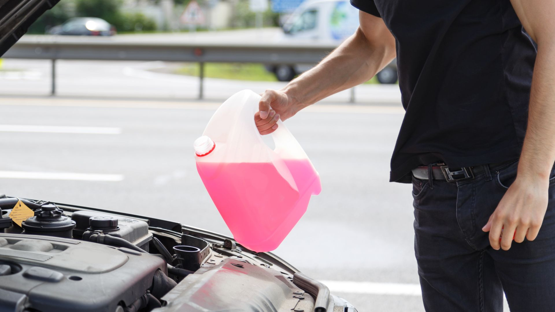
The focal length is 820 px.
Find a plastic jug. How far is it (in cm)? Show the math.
Position in the image: (254, 174)
Edge pixels: (223, 103), (282, 240)
Span in pixels = sqrt((282 - 223)**2 + (240 - 103)**2) = 149 px
True span ~ 30.3 cm
Depth = focal length * true span / span in pixels = 820 * 30.3 / 149 = 166.8 cm
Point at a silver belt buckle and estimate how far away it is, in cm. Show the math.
Position in the image: (456, 174)
Edge pixels: (442, 171), (473, 175)
Span in pixels = sqrt((473 - 442)**2 + (175 - 171)**2) = 31 px
True span ~ 6.0 cm
Depth = focal length * true span / span in pixels = 820 * 6.0 / 31 = 158.7 cm
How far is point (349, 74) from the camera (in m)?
1.833
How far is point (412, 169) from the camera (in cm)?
165.2
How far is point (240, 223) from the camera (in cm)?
167.6
